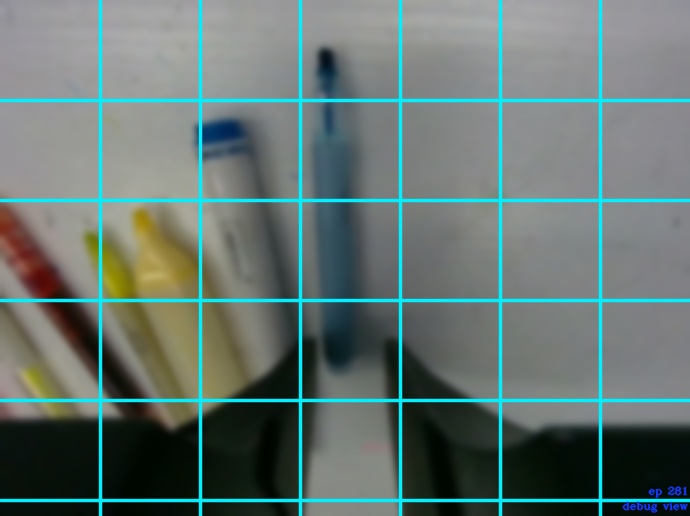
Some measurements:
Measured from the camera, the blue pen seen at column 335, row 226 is 130 millimeters away.
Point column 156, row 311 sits 145 millimeters from the camera.
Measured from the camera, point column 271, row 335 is 148 millimeters away.
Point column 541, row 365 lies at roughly 151 millimeters from the camera.
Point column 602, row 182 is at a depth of 124 millimeters.
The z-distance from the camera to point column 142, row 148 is 137 millimeters.
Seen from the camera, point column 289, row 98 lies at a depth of 126 millimeters.
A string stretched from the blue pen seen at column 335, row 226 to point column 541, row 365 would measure 90 millimeters.
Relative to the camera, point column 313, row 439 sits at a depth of 178 millimeters.
